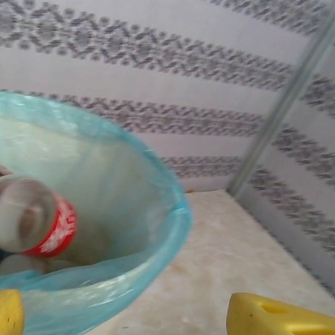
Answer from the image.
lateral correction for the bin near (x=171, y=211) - Right.
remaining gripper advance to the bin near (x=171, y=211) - 16.2 centimetres.
